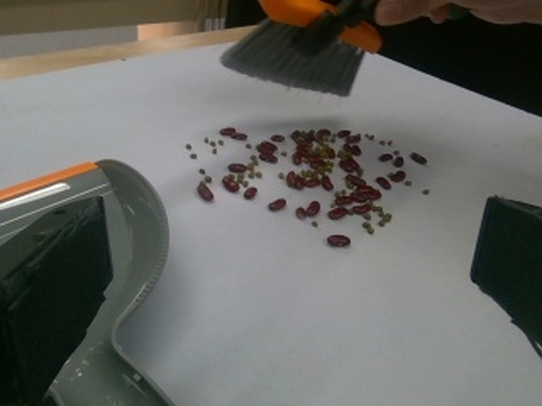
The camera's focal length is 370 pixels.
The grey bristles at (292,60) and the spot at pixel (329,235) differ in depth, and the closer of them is the spot at pixel (329,235).
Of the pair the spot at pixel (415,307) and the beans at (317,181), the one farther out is the beans at (317,181).
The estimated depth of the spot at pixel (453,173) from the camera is 36.0 cm.
